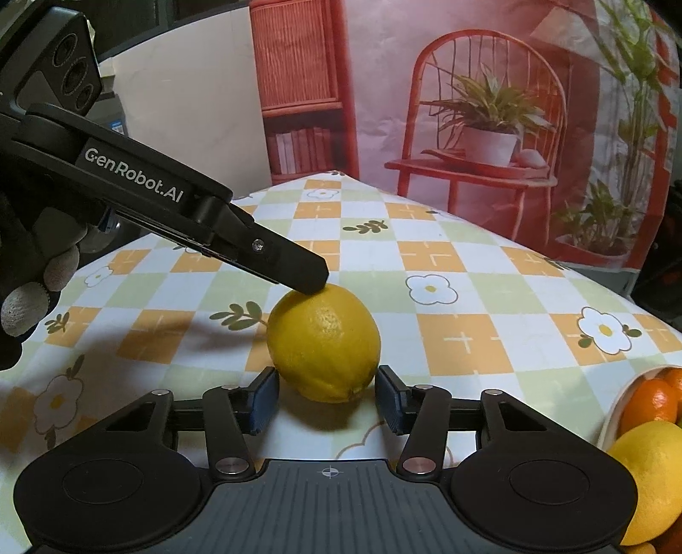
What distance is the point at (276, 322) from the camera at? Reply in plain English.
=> I'd say 13.5 cm.
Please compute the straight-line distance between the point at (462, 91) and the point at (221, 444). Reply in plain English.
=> It's about 76.2 cm.
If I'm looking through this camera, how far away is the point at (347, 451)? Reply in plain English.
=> Looks like 14.1 cm.
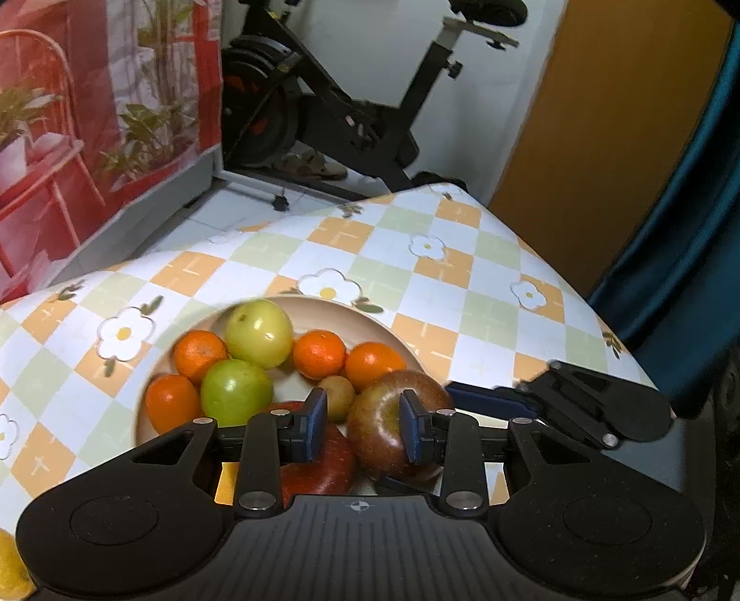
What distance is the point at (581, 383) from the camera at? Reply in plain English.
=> I'd say 17.1 cm.
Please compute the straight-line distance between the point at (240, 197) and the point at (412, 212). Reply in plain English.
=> It's about 96.7 cm.
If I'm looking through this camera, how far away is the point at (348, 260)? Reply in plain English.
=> Looks like 33.5 cm.
